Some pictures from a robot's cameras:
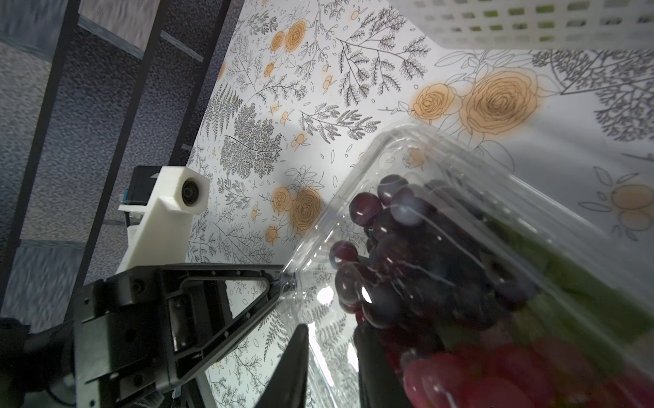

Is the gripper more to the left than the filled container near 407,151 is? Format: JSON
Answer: {"answer": true}
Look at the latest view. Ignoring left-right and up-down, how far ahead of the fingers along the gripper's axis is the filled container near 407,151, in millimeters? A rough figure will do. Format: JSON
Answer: {"answer_mm": 114}
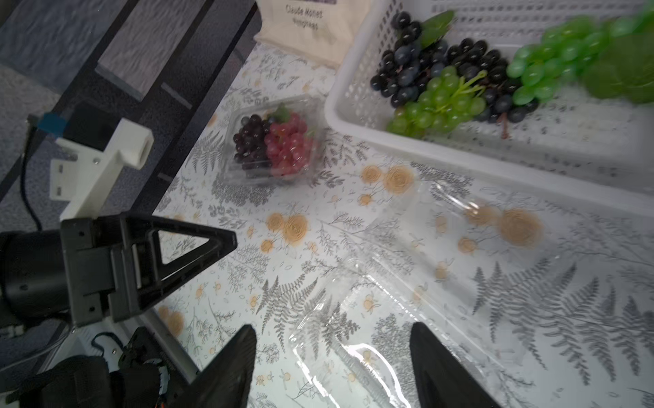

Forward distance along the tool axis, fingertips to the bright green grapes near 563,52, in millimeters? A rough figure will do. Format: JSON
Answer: {"answer_mm": 222}
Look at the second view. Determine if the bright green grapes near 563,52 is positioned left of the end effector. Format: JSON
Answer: {"answer": false}
